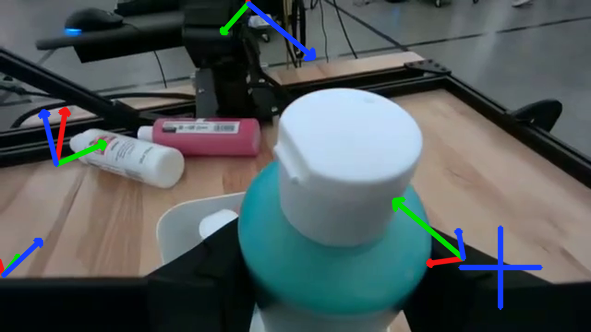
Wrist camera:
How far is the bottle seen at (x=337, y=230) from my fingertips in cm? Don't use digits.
five centimetres
